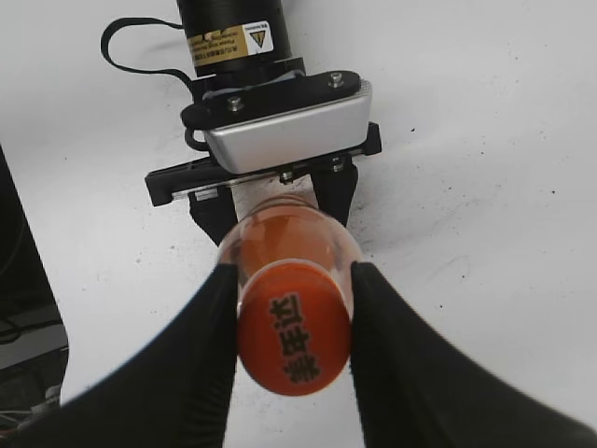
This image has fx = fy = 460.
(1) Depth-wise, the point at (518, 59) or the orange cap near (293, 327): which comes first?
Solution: the orange cap near (293, 327)
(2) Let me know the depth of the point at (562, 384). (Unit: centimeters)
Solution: 34.2 cm
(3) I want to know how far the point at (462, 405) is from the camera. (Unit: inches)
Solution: 2.5 in
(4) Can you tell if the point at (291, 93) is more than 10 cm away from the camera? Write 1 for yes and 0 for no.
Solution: 1
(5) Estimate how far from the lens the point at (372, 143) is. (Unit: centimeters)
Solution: 26.7 cm
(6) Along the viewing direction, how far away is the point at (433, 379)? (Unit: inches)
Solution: 2.8 in
